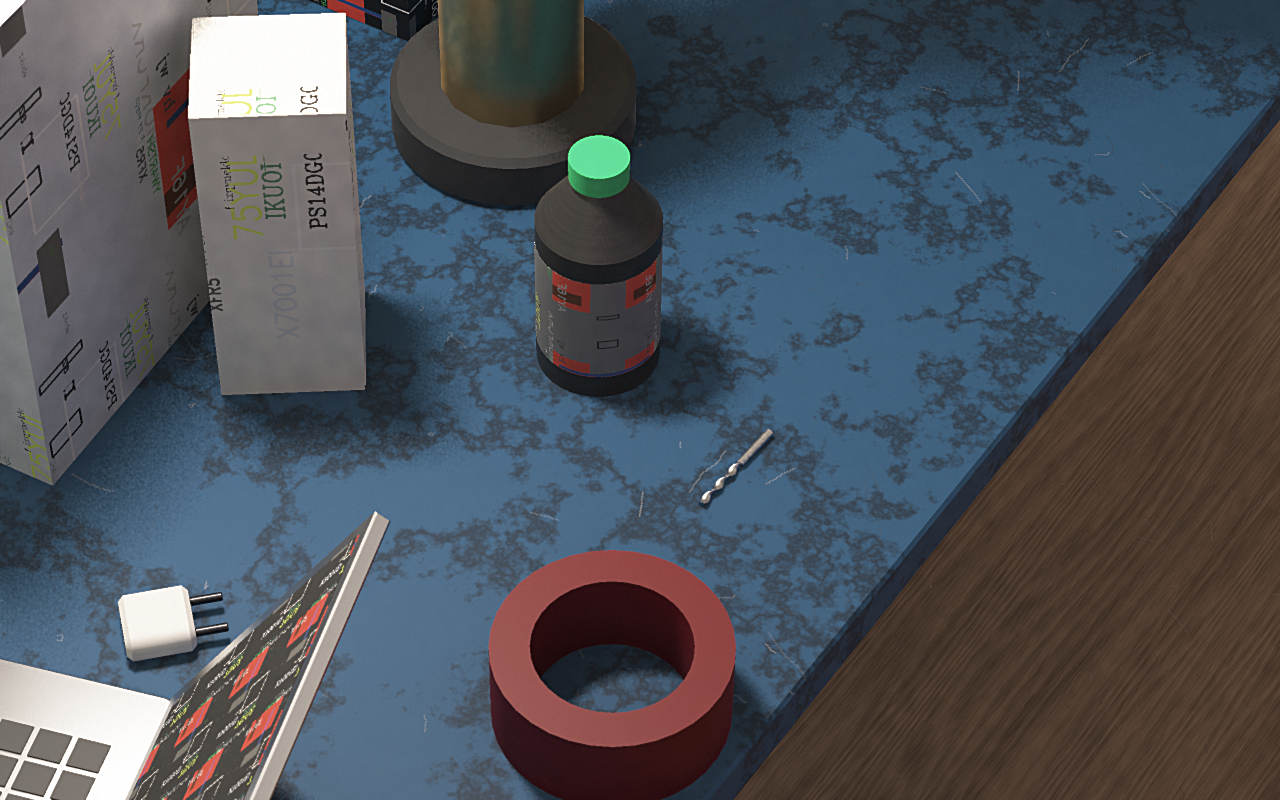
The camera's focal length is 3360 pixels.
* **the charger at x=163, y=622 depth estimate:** 159 centimeters
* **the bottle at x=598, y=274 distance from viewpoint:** 164 centimeters
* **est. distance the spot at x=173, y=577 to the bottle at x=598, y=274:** 25 centimeters
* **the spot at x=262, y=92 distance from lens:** 157 centimeters
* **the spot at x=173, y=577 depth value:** 163 centimeters
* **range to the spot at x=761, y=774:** 236 centimeters
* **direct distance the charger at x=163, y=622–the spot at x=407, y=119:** 34 centimeters
